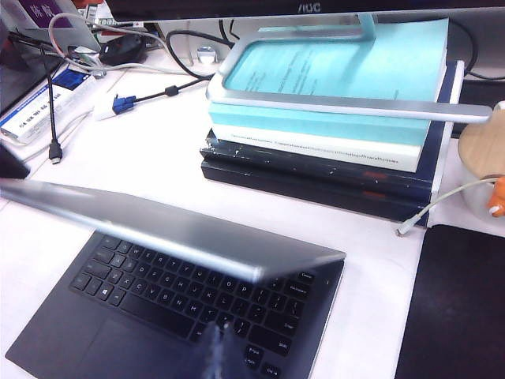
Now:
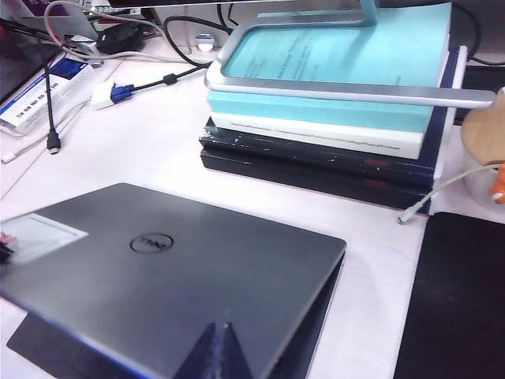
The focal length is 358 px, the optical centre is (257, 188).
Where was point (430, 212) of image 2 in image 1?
[428, 225]
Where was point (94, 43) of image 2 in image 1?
[97, 55]
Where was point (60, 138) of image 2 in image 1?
[62, 148]
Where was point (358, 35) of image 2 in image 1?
[357, 49]
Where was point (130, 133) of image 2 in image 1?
[132, 143]
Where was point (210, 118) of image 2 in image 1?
[211, 130]
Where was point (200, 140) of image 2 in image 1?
[201, 151]
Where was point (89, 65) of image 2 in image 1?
[92, 76]
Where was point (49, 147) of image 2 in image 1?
[51, 157]
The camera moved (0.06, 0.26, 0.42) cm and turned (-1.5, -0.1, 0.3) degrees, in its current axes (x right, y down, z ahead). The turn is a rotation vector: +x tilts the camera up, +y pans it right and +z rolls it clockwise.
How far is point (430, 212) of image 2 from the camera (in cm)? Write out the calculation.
Same point in image 1: (428, 225)
Lens distortion: small
Without the rotation = (428, 225) rotated by (1.5, 0.1, -0.3) degrees = (429, 215)
Parallax in y = 215 - 212 = 3 px, too small to triangulate
Depth by eye ≈ 37.9 cm
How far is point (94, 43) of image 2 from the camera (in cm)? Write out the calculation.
Same point in image 1: (97, 55)
Lens distortion: small
Without the rotation = (97, 55) rotated by (1.5, 0.1, -0.3) degrees = (95, 45)
Parallax in y = 45 - 43 = 2 px, too small to triangulate
Depth by eye ≈ 77.1 cm
